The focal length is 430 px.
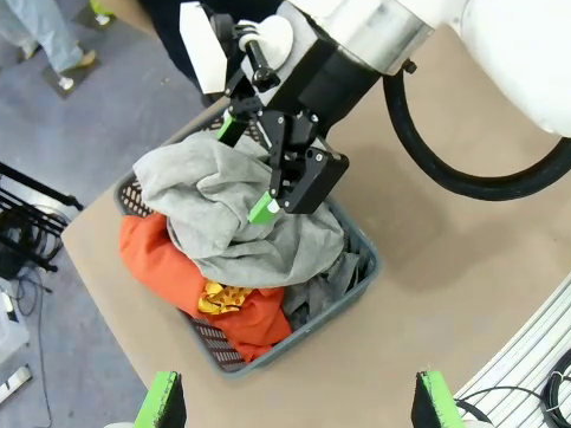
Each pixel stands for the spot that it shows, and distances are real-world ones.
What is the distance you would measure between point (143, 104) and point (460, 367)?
1751mm

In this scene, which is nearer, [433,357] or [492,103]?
[433,357]

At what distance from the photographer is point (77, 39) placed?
7.021 ft

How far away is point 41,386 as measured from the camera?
1515 millimetres

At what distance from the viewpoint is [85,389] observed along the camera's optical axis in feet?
4.861

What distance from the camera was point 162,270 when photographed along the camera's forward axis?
436 mm

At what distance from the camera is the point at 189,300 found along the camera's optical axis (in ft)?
1.437

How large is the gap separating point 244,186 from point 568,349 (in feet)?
2.069

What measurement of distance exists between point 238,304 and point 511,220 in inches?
16.08

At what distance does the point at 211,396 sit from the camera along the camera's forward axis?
557mm

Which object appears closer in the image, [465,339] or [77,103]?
[465,339]

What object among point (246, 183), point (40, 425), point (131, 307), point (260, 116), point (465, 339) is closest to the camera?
point (260, 116)

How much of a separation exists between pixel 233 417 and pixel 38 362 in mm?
1460

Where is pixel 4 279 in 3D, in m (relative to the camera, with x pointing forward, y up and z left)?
(1.707, -0.292, 1.331)

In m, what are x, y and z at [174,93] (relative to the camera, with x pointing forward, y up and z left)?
(1.839, 0.544, 0.497)

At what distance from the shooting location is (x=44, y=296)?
1651mm

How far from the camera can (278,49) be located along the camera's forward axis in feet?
0.905

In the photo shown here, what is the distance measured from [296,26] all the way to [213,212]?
0.633ft

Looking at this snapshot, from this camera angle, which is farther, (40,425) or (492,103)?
(40,425)

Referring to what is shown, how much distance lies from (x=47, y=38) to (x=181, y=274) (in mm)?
1862

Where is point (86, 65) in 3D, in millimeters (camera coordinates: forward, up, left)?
(2032, 804, 1054)

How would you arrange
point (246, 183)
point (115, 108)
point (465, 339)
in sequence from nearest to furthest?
point (246, 183), point (465, 339), point (115, 108)

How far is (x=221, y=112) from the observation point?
0.568 meters
